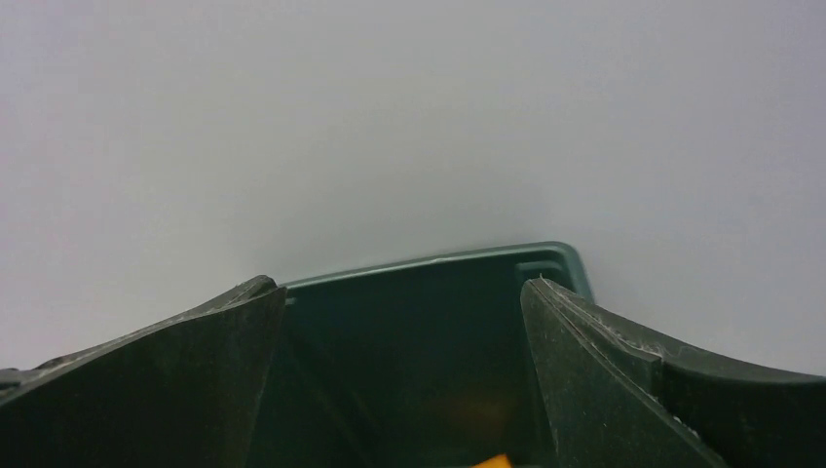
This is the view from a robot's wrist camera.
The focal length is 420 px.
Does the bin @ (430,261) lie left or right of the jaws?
Right

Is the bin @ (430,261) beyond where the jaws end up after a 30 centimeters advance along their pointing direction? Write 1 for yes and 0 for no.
0

